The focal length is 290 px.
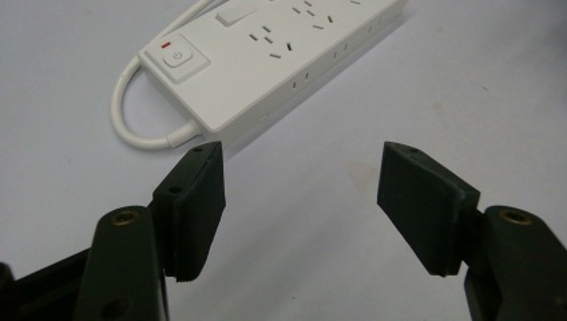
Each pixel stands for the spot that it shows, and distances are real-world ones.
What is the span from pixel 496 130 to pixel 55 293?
26.6cm

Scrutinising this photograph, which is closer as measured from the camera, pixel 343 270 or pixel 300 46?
pixel 343 270

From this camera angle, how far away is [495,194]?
19.5 centimetres

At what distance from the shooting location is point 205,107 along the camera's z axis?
181 mm

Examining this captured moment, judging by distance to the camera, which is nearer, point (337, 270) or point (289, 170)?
point (337, 270)

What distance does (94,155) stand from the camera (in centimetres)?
18.8

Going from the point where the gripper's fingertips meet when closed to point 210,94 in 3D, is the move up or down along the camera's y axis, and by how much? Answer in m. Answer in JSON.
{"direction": "up", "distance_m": 0.050}

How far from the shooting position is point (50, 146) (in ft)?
0.62

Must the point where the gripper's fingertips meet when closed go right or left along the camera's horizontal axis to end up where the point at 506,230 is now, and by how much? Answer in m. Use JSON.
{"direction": "right", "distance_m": 0.041}

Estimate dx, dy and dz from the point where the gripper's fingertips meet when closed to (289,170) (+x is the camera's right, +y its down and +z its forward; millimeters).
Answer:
(-6, -1, 77)

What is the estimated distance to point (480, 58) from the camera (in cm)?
24.8

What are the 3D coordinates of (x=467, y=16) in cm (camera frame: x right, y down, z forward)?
(17.1, -13.5, 26.9)

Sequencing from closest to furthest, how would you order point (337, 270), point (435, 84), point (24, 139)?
point (337, 270)
point (24, 139)
point (435, 84)

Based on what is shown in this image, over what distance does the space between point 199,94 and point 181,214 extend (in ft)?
0.42

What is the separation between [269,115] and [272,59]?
0.126 ft

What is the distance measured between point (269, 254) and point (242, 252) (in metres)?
0.02

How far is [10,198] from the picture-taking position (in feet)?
0.57

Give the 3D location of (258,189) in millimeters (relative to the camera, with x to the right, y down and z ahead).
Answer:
(-16, 18, 184)

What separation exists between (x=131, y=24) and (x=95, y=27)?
28 mm

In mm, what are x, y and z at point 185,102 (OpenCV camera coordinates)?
(-62, -37, 181)

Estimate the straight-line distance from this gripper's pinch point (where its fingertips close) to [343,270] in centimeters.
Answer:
8.2

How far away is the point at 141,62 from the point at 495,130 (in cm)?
26.2

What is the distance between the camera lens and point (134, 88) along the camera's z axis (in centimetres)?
21.2

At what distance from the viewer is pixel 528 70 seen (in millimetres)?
246

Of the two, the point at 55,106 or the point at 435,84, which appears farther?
the point at 435,84

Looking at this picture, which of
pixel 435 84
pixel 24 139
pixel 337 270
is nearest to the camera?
pixel 337 270

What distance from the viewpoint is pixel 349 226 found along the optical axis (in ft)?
0.58
